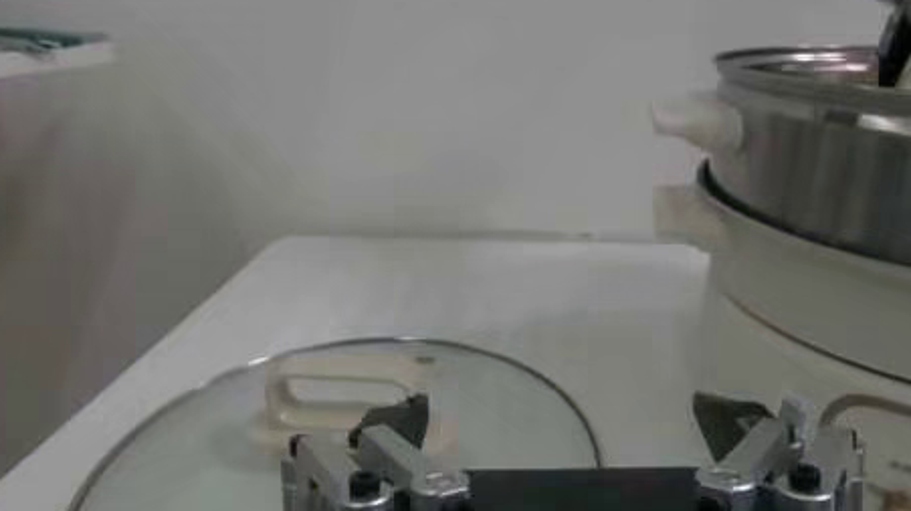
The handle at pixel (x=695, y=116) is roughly 4.7 centimeters across.
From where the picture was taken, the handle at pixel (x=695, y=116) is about 36.2 centimeters away.
